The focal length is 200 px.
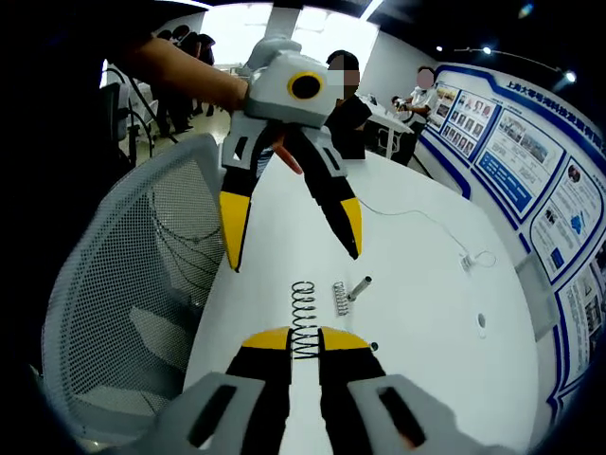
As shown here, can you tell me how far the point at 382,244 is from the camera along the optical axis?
0.403 metres

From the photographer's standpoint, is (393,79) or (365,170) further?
(393,79)

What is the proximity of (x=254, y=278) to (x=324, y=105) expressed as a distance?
24.1 cm

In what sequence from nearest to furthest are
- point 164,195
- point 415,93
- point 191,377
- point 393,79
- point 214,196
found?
point 191,377 < point 164,195 < point 214,196 < point 415,93 < point 393,79

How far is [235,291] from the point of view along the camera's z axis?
26.2cm

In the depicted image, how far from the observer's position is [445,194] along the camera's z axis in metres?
0.734

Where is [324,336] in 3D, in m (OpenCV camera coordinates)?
(0.010, 0.055, 0.098)

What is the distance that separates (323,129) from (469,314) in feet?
1.624

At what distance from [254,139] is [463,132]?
355.3 cm

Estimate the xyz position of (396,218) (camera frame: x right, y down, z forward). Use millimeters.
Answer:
(232, -42, 481)

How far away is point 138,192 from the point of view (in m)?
0.179

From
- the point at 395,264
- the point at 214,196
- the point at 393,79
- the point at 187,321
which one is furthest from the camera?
the point at 393,79

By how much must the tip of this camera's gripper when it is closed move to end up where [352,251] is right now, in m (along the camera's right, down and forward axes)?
(0.033, -0.048, 0.033)

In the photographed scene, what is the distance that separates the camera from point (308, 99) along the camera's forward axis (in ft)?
0.452

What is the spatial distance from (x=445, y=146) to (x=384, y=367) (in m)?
3.712

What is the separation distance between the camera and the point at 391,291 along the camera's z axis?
32.7 cm

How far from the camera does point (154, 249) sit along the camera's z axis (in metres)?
0.214

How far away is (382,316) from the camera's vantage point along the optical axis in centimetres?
29.0

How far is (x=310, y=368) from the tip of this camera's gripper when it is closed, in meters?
0.141

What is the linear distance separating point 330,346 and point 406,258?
14.54 inches

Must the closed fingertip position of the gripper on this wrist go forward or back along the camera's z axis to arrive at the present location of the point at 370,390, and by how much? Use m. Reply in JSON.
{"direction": "back", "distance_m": 0.075}

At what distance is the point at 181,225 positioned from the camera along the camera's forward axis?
258 millimetres

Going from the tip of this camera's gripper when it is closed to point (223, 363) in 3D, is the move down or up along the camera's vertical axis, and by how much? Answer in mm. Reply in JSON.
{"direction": "down", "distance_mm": 96}

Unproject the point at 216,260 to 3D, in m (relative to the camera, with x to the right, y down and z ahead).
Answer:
(-0.161, 0.045, 0.330)

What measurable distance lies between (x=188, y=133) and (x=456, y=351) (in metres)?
3.108

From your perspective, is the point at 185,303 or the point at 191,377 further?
the point at 185,303

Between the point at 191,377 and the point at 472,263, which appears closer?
the point at 191,377
